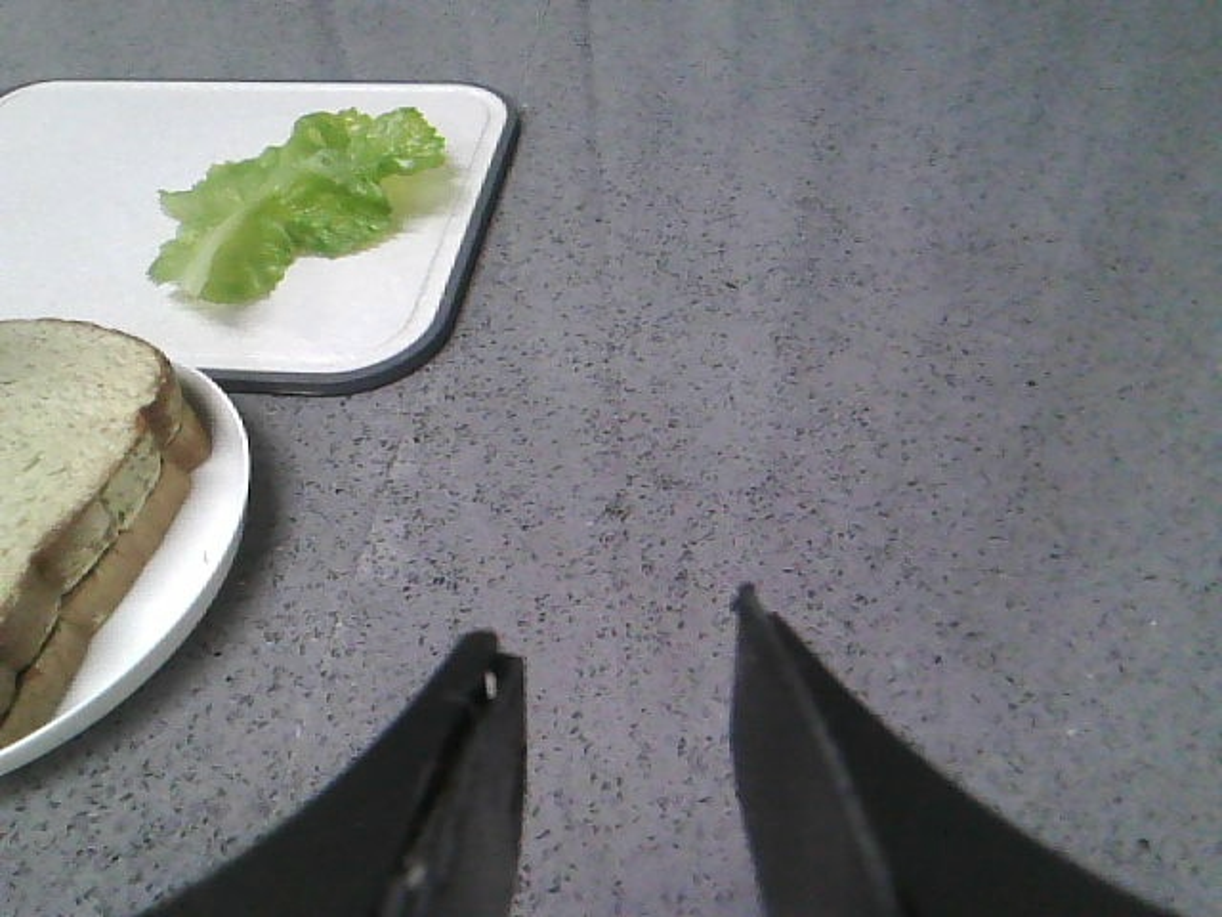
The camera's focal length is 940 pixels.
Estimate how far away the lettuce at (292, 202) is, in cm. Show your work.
True size ≈ 14.5 cm
Opposite edges: (149, 274), (434, 132)
Size in the image = sqrt((434 - 149)^2 + (274 - 132)^2) = 318 px
Distance = focal length * true size / size in the image = 940 * 14.5 / 318 = 42.9 cm
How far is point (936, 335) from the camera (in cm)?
37.9
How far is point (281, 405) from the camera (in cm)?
37.0
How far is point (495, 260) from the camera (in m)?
0.43
